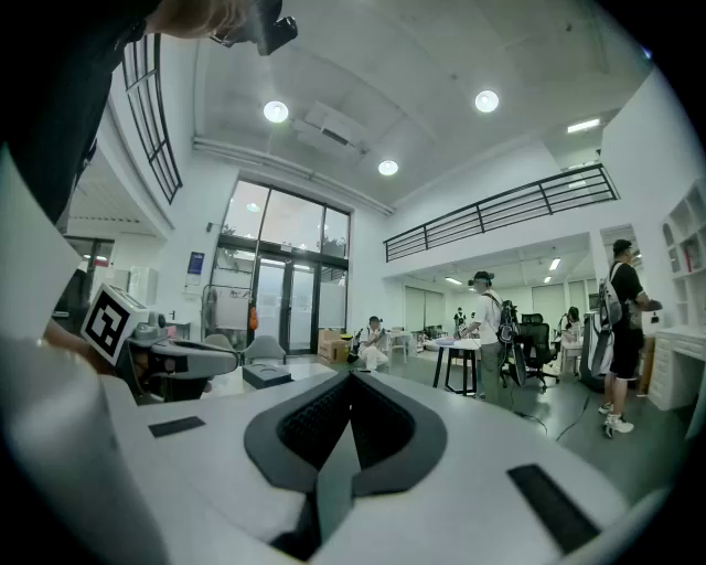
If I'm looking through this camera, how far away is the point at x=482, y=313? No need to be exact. ~1.5 m.
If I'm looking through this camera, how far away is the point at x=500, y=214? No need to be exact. ~2.8 m.
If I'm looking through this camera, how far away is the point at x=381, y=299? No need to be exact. ~5.4 m.
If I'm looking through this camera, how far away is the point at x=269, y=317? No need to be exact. ~3.7 m.
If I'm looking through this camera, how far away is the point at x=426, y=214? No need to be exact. ~4.5 m.
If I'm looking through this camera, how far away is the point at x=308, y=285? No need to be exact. ~4.4 m.
